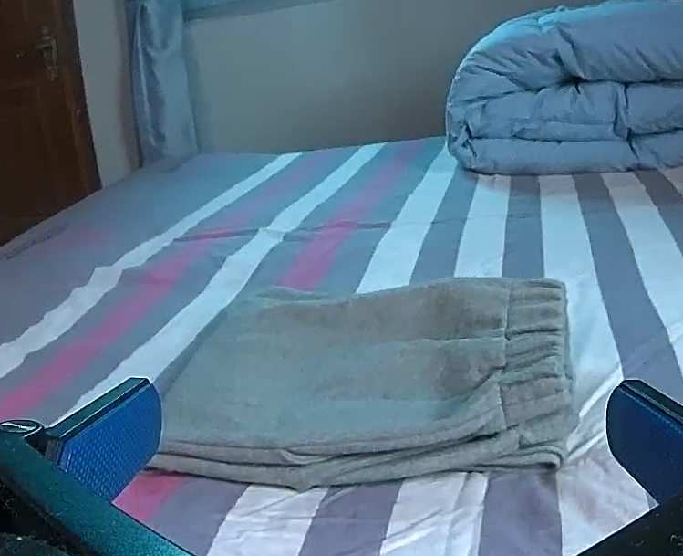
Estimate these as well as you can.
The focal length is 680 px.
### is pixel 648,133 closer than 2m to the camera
yes

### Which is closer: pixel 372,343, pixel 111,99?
pixel 372,343

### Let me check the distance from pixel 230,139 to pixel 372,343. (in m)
~1.699m

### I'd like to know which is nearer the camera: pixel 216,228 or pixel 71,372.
pixel 71,372

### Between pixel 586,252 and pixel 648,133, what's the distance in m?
~0.463m

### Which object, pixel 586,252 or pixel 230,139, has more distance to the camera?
pixel 230,139

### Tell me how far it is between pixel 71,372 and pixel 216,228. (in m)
~0.465m

